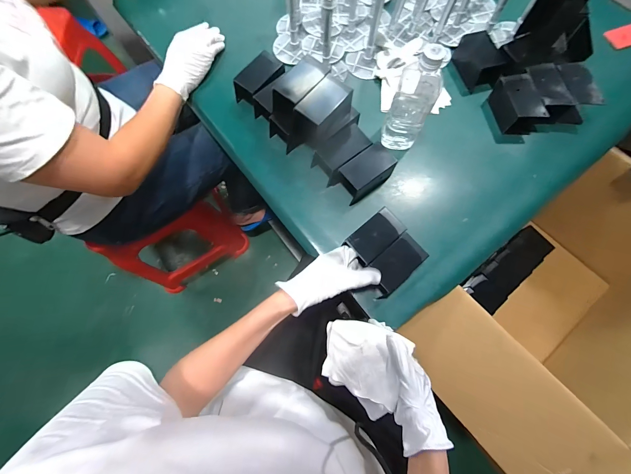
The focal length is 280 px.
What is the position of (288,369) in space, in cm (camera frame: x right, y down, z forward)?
(-9.6, 47.4, 101.1)

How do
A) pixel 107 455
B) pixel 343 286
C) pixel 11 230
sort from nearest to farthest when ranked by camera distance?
pixel 107 455 → pixel 343 286 → pixel 11 230

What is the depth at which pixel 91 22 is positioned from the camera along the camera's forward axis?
5.289ft

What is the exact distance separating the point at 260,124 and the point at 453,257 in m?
0.46

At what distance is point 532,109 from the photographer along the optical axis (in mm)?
541

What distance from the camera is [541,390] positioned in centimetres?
49.4

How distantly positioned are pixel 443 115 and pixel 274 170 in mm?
377

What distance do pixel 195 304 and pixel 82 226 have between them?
0.67 m

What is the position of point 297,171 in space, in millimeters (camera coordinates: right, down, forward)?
(-35, -130, 561)

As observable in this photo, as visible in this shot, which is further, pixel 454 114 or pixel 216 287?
pixel 216 287

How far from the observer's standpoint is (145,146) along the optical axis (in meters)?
0.51

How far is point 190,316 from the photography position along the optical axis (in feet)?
3.94

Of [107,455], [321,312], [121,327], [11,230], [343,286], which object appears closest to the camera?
[107,455]

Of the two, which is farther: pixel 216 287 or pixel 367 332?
pixel 216 287

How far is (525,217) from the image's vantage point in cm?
55.7

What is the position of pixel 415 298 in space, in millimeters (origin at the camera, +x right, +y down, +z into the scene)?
(177, 108, 501)

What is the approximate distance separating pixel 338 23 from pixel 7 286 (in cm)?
166.6

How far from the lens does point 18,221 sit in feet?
1.84

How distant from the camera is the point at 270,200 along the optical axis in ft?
1.81

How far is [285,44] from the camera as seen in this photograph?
25.17 inches

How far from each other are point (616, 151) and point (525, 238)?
27.9cm

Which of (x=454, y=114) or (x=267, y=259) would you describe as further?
(x=267, y=259)

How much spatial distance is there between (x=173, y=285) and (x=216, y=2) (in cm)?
94.0
